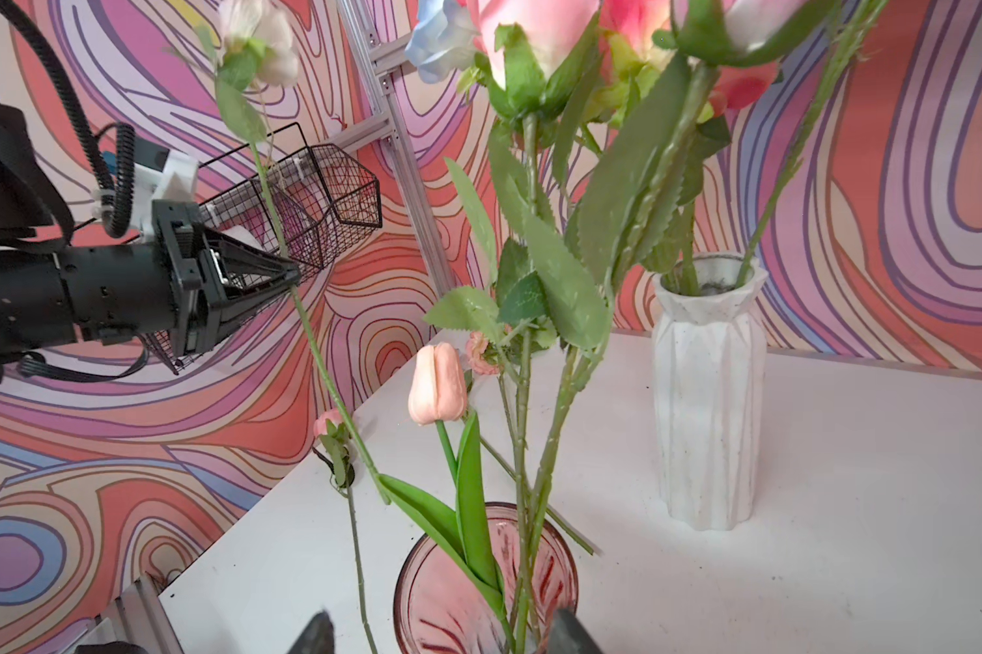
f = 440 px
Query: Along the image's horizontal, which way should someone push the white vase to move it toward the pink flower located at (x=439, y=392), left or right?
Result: Left
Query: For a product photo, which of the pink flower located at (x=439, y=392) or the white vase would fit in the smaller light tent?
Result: The pink flower
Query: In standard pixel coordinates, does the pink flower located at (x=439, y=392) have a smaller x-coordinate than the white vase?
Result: Yes
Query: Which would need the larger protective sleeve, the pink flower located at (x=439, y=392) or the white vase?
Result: The white vase
